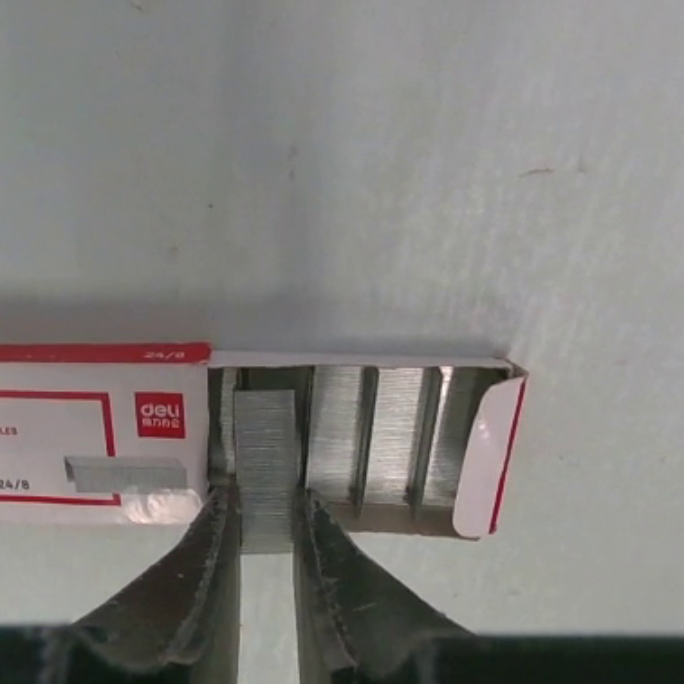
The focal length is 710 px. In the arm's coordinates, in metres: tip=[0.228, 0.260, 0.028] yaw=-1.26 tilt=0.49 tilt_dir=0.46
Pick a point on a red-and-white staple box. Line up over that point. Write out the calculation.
Red-and-white staple box: pixel (40, 435)
Spot straight below the gripper: (267, 505)
Gap right in the picture ≈ -0.046 m
Gap up in the picture ≈ 0.016 m
Picture right, in the arm's axes = (cos(yaw), sin(yaw)) = (cos(-1.26), sin(-1.26)) = (0.306, -0.952)
Picture up, in the arm's axes = (-sin(yaw), cos(yaw)) = (0.952, 0.306)
Move = gap right × picture right + gap up × picture up = -0.046 × (0.306, -0.952) + 0.016 × (0.952, 0.306) = (0.001, 0.049) m
Target = tip + move = (0.228, 0.260) + (0.001, 0.049) = (0.229, 0.309) m
Length of the move = √(0.001² + 0.049²) = 0.049 m
Lined up to begin with (within 0.02 m)? 0.049 ≥ 0.02, so no
